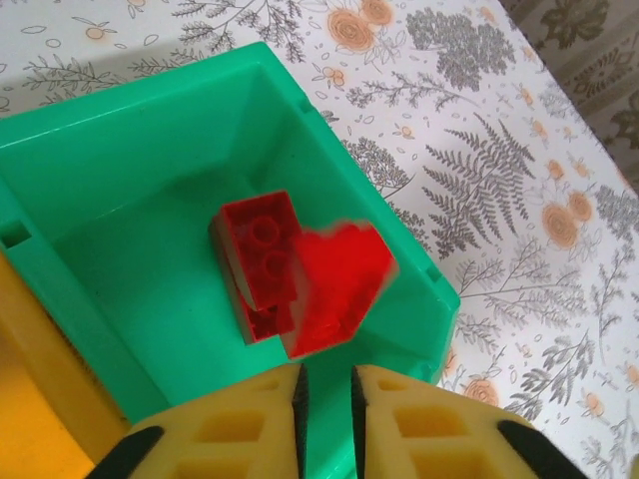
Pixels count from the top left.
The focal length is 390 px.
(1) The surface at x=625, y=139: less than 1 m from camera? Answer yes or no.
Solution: yes
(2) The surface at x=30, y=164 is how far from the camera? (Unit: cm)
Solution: 13 cm
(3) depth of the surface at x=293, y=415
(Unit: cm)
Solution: 7 cm
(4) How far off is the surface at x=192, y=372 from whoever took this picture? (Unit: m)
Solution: 0.18 m
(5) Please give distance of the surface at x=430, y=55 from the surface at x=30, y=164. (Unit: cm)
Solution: 31 cm
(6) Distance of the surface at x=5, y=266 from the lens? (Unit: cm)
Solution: 11 cm
